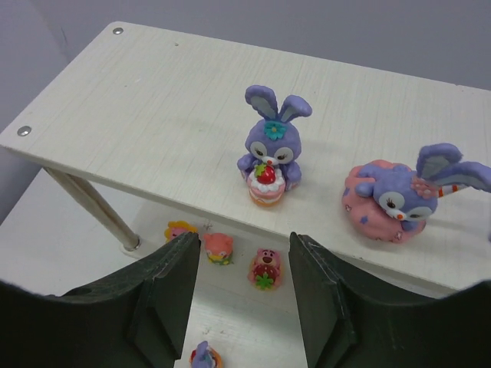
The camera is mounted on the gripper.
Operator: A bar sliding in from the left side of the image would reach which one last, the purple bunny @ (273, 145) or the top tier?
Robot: The purple bunny
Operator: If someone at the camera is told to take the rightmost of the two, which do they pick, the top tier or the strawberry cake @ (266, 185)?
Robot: The strawberry cake
